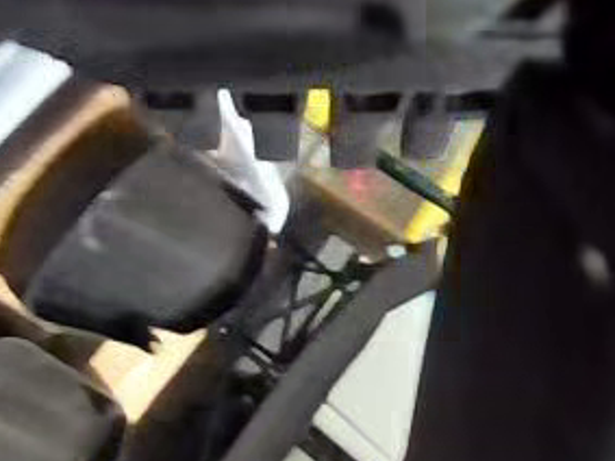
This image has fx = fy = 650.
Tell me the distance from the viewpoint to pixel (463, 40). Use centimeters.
6
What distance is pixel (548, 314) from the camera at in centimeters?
6
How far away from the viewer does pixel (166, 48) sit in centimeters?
7
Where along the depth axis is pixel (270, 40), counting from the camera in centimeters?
6
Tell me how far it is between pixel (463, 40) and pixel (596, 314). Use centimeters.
3
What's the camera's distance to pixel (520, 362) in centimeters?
6
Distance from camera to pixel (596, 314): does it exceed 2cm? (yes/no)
Yes
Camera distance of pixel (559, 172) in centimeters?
5
